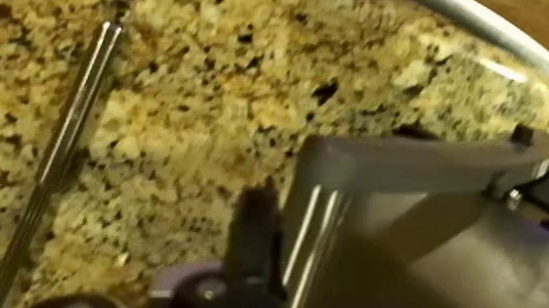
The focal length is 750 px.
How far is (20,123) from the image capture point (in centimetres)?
52.3

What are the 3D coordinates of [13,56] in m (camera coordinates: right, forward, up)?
(-0.169, 0.511, 0.064)

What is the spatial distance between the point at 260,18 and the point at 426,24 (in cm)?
11.8

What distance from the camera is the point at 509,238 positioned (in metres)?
0.331

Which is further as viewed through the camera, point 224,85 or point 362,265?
point 224,85

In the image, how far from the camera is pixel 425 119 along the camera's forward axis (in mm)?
541

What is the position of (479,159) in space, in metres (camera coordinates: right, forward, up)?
(0.092, 0.327, -0.002)

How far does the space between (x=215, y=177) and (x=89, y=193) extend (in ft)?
0.287

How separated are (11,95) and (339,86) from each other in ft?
0.723

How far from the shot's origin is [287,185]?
0.545 m

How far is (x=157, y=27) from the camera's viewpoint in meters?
0.512

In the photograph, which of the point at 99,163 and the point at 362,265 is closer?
the point at 362,265

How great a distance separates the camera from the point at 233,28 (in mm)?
515

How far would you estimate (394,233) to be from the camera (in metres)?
0.363

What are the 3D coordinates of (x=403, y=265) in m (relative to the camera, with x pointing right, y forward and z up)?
(0.062, 0.354, -0.053)

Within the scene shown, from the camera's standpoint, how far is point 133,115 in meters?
0.527

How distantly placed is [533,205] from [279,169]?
0.756 feet

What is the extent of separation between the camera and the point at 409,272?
351 millimetres

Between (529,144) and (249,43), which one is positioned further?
(249,43)

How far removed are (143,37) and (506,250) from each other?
0.955 feet

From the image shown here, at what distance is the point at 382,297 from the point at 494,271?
55 mm
